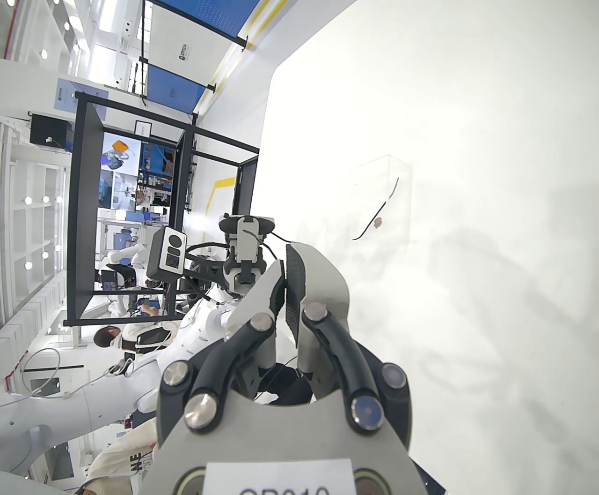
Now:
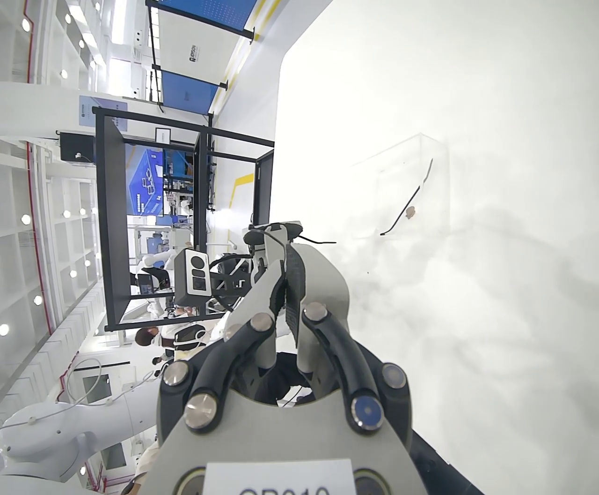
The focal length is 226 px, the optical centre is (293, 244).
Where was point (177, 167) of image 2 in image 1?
[154, 163]
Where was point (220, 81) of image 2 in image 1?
[208, 83]
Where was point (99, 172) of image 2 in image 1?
[74, 159]
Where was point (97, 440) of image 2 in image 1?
[52, 434]
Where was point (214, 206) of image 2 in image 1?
[190, 207]
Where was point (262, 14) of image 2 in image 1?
[256, 24]
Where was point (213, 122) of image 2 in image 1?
[197, 122]
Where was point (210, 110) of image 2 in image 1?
[195, 110]
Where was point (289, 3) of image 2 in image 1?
[284, 18]
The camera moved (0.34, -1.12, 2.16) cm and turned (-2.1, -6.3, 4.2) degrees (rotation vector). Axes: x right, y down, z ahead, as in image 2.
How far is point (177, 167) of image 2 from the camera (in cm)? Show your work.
In image 1: (154, 163)
Lens distortion: small
Corrected for the turn = (154, 163) rotated by (2.1, 6.3, -4.2) degrees = (179, 168)
Shift in x = 179 - 177 = 2 px, too small to triangulate
Depth ~ 344.0 cm
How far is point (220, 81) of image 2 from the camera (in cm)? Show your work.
In image 1: (208, 83)
Lens distortion: too large to triangulate
Depth ~ 286.7 cm
